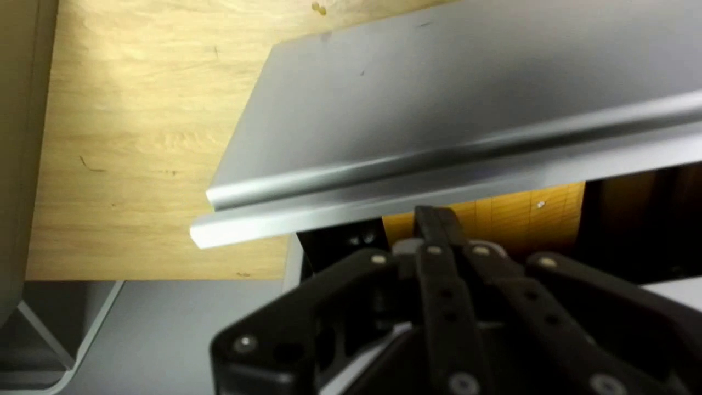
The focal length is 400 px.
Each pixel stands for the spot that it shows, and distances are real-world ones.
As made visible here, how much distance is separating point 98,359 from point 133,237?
523 mm

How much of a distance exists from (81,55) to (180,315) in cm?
78.0

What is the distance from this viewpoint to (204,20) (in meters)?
0.49

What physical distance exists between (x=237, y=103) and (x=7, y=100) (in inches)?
10.02

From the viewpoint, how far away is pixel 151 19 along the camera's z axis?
489 millimetres

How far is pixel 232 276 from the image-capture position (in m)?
0.78

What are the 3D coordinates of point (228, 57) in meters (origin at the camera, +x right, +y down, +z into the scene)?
(-0.161, -0.182, 0.519)

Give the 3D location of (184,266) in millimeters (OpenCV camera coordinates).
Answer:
(-322, 129, 764)

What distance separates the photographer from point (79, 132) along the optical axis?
0.59 m

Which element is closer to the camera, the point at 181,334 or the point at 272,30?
the point at 272,30

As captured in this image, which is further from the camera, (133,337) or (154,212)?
(133,337)

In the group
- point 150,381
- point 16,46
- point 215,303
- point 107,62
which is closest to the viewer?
point 16,46

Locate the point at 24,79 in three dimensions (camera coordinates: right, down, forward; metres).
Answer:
(-0.391, -0.142, 0.479)

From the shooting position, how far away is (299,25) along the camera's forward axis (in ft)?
1.62

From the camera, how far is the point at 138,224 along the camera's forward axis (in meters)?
0.70

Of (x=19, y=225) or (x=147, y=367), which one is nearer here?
(x=19, y=225)

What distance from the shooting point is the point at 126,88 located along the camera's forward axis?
1.786 ft

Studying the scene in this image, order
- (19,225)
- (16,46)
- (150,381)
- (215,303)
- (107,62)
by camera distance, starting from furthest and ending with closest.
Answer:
(215,303) → (150,381) → (19,225) → (107,62) → (16,46)

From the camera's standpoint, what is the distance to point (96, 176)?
63.4 centimetres

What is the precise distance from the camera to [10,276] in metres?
0.69

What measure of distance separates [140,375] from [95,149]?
0.65m

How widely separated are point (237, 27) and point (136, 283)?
3.154 feet

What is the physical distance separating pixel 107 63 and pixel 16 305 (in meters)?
0.58
